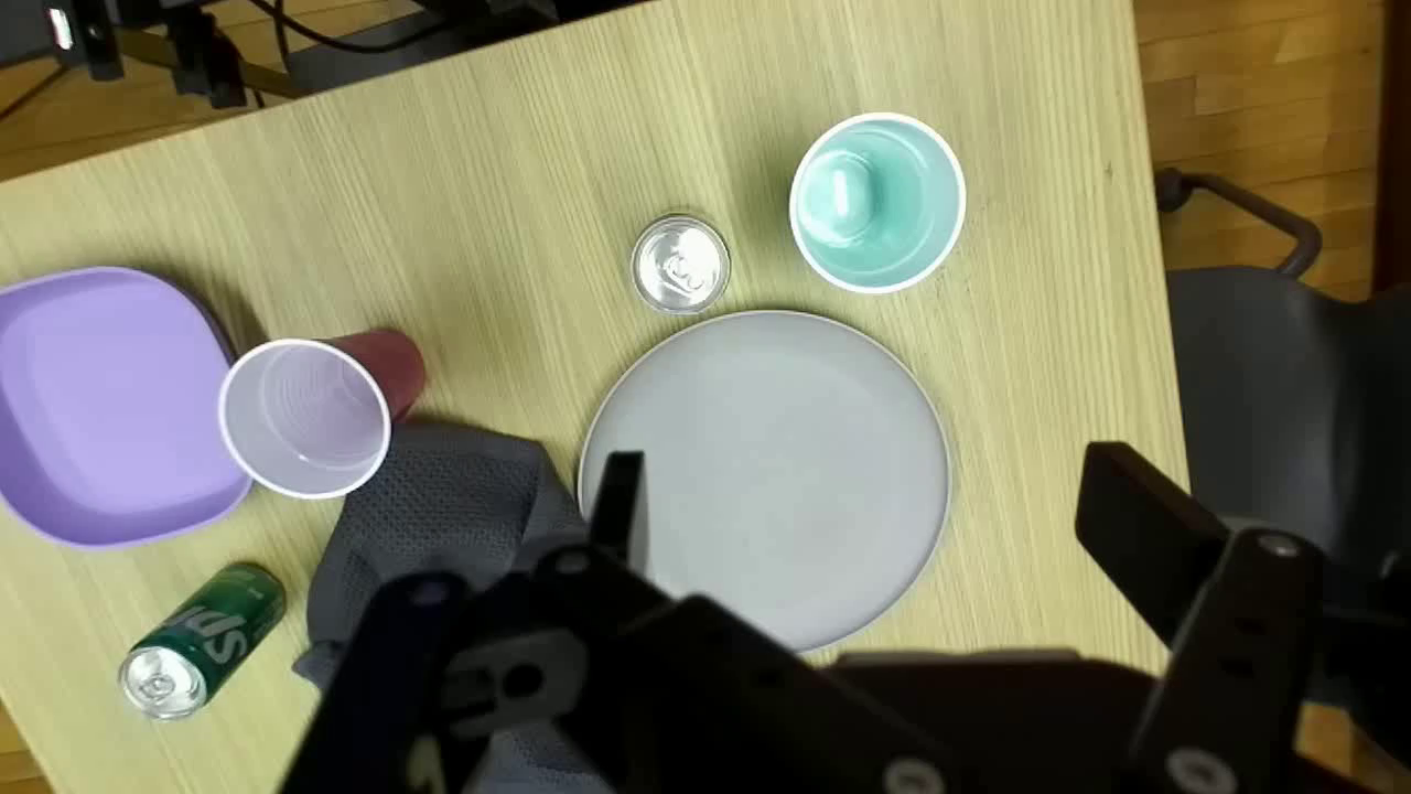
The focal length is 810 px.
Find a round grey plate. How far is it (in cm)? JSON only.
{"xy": [784, 474], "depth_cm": 58.5}
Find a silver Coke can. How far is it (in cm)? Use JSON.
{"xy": [679, 266], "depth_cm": 44.3}
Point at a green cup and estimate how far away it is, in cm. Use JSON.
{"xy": [878, 204], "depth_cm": 53.8}
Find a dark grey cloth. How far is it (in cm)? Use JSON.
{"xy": [441, 507], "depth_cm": 55.0}
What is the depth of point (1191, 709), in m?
0.08
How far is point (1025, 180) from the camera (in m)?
0.54
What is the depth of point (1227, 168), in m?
1.26
